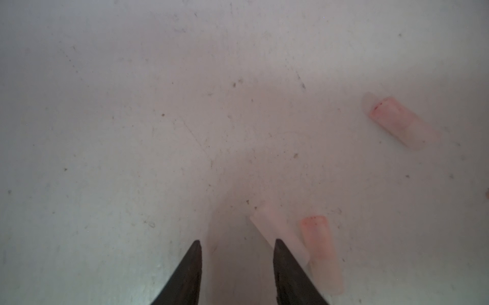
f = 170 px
### Along the approach direction, how far must the gripper still advance to reach the pen cap near x=277, y=232?
1.5 cm in the pointing direction.

### Sideways move to line up with the pen cap near x=277, y=232, please.
Should be 2.6 cm to the right.

